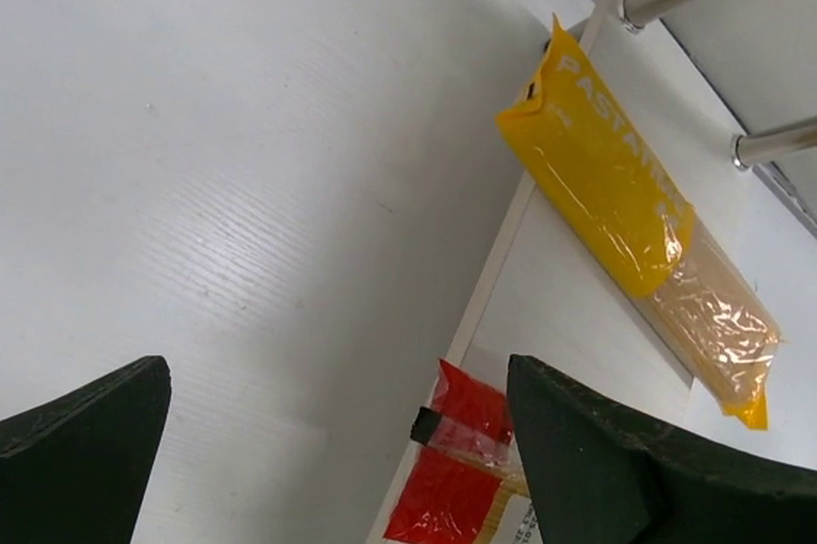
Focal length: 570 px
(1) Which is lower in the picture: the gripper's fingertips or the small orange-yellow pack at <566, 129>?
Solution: the gripper's fingertips
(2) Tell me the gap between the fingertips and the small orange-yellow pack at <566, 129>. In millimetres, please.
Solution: 240
